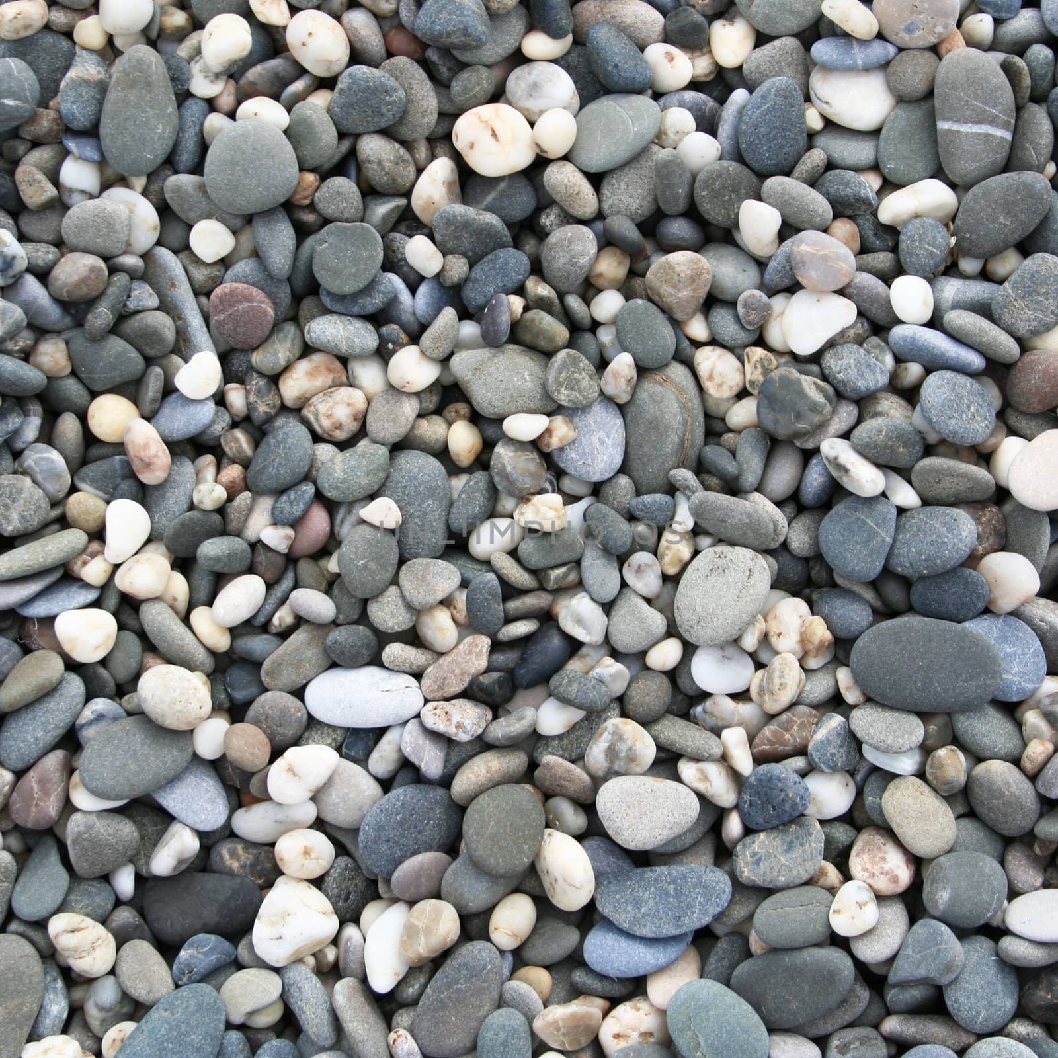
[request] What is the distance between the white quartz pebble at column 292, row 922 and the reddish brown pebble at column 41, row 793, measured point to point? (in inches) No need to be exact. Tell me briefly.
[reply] approx 3 inches
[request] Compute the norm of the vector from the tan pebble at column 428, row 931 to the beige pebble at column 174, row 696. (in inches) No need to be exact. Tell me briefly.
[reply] Just about 4 inches.
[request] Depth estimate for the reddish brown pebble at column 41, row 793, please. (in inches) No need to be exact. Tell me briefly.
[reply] 17 inches from the camera.
